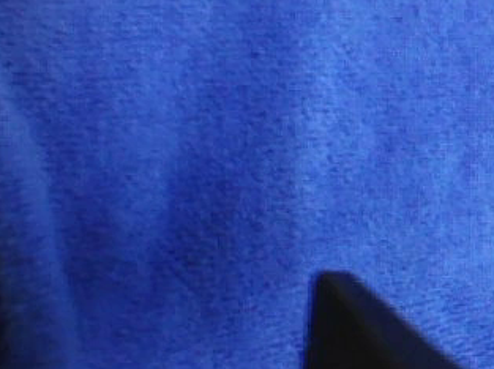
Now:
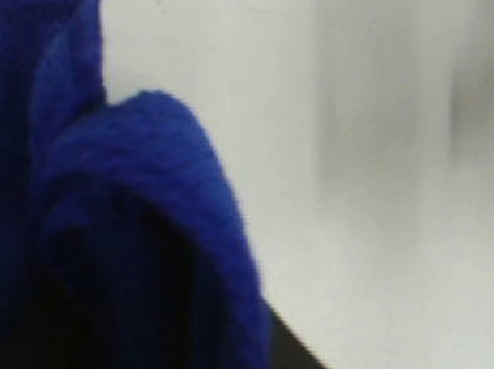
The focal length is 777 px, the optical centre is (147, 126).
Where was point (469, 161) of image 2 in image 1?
out of view
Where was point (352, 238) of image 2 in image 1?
out of view
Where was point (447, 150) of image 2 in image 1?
out of view
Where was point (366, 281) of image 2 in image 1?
out of view
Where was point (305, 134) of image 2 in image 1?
out of view
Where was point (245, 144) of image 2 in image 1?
out of view
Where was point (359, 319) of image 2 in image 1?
out of view
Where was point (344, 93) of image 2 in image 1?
out of view
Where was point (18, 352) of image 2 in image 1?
on the gripper
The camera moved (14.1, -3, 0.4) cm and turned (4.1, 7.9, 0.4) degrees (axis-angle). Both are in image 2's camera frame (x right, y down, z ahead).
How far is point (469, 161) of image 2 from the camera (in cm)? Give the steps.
Same point in image 1: out of view, so can't triangulate
Depth ≈ 31.0 cm
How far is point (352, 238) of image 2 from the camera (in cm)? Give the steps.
Same point in image 1: out of view, so can't triangulate
Depth ≈ 27.6 cm
